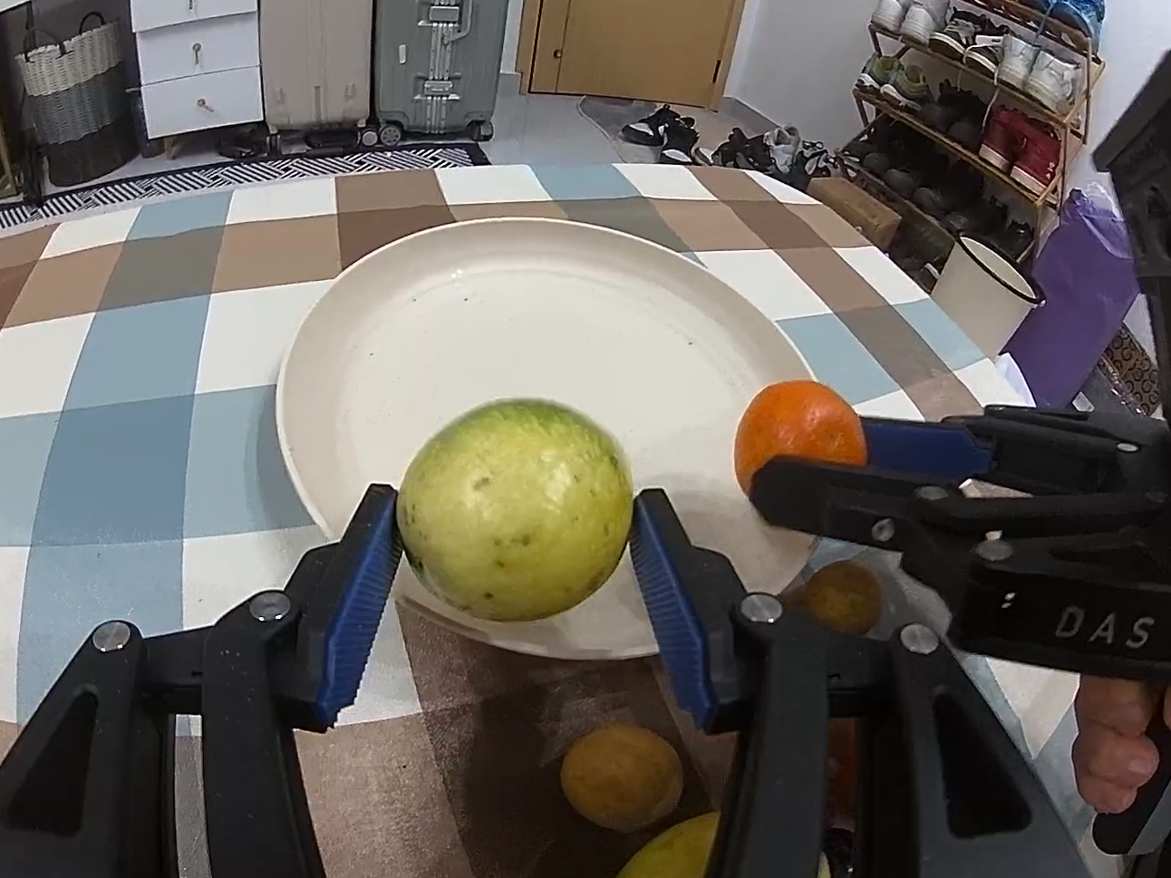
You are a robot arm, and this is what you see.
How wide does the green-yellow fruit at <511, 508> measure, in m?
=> 0.049 metres
